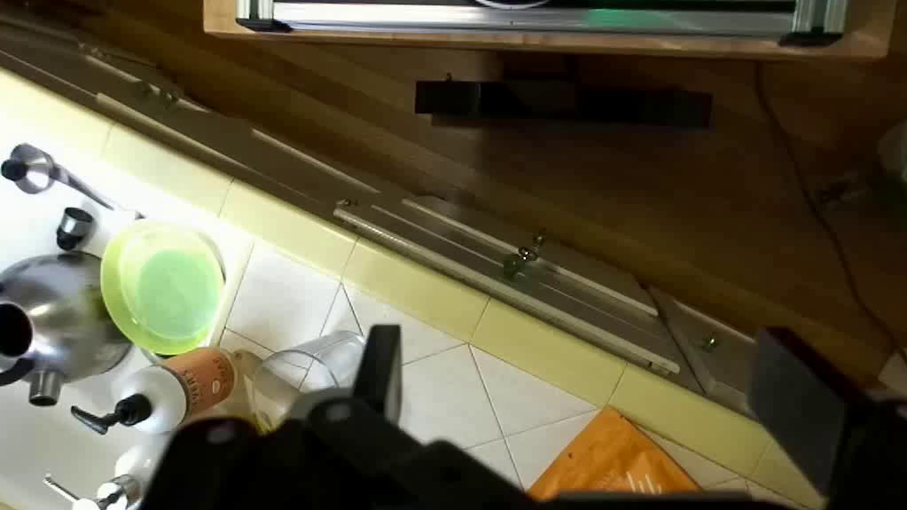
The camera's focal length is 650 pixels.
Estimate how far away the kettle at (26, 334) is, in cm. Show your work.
True span ≈ 19.1 cm
Edges: (6, 270), (48, 405)
Span in the image = √((48 − 6)² + (405 − 270)²) = 141 px
Distance = focal length × true span ÷ span in the image = 650 × 19.1 ÷ 141 = 88.0 cm
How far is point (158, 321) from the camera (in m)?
0.888
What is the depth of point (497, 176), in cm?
155.2
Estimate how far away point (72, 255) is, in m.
0.937
